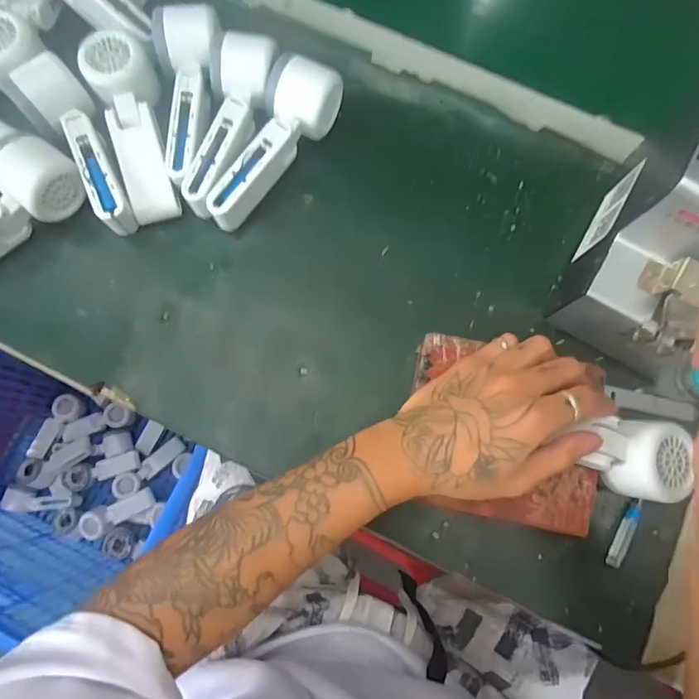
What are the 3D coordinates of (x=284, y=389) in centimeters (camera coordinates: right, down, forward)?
(-5.6, 3.5, 41.5)

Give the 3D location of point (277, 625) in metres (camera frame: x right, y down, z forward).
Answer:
(-0.071, 0.274, 0.476)

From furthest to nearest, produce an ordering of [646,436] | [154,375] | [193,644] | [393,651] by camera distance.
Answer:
[393,651]
[154,375]
[646,436]
[193,644]

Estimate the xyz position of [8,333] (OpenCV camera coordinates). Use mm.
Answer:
(-289, -14, 406)

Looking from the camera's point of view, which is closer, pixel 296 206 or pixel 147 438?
pixel 296 206

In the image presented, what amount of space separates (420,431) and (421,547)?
0.12 meters

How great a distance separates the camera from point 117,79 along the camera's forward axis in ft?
1.39

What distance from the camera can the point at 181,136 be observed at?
16.46 inches

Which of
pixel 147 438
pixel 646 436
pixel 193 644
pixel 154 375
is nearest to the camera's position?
pixel 193 644

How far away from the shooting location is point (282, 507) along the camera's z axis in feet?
1.05

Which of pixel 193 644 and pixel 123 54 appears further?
pixel 123 54

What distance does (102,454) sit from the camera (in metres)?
1.06

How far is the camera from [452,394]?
33.4 cm

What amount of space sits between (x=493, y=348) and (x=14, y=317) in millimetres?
398

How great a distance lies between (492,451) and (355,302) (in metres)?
0.19

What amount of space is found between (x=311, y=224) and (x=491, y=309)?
0.599 feet

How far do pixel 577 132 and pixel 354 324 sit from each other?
0.30 m

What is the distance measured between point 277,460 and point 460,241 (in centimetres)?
25.7

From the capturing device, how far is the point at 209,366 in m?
0.42

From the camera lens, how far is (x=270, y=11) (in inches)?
18.82

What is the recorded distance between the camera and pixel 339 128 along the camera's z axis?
1.500ft

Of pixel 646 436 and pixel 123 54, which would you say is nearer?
pixel 646 436

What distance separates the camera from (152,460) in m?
1.07
